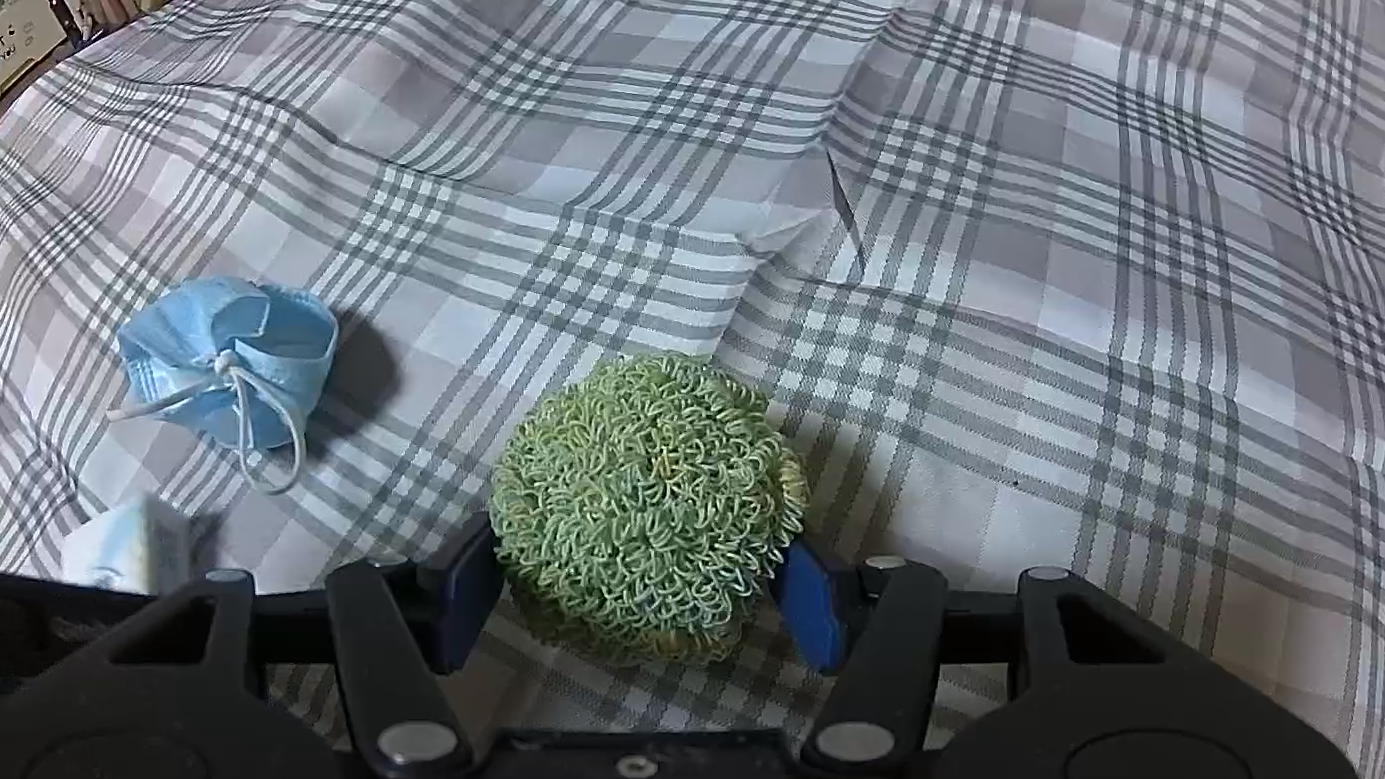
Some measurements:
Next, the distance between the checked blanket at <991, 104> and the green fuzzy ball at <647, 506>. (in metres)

That's roughly 0.236 metres.

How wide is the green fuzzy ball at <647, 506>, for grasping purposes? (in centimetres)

Looks like 4.9 centimetres.

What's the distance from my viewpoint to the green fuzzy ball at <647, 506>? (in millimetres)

I'd say 113 millimetres.

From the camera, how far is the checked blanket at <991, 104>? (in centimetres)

That's 26.2 centimetres.

